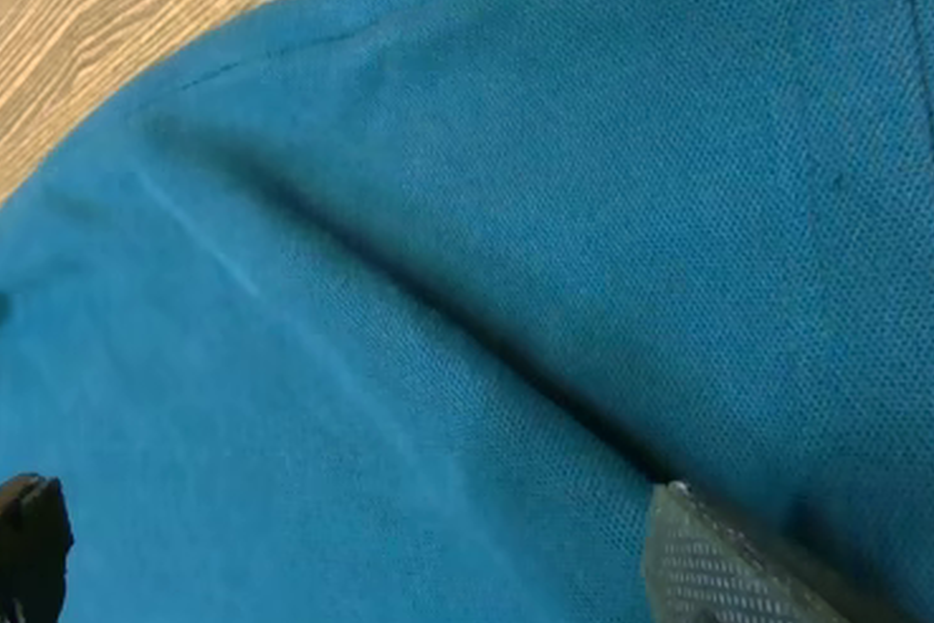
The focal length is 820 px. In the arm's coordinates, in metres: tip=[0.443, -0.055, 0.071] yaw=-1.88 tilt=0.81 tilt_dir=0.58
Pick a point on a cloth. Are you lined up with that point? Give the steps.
Cloth: at (522, 239)
Spot straight below the gripper: (595, 429)
Gap right in the image ≈ -0.019 m
Gap up in the image ≈ 0.035 m
Image right, in the arm's axes = (cos(yaw), sin(yaw)) = (cos(-1.88), sin(-1.88)) = (-0.304, -0.953)
Image up, in the arm's axes = (-sin(yaw), cos(yaw)) = (0.953, -0.304)
Move = gap right × image right + gap up × image up = -0.019 × (-0.304, -0.953) + 0.035 × (0.953, -0.304) = (0.039, 0.007) m
Goal = tip + move = (0.443, -0.055) + (0.039, 0.007) = (0.482, -0.048) m
Length of the move = √(0.039² + 0.007²) = 0.040 m
Lined up (within 0.02 m)? 0.040 ≥ 0.02, so no
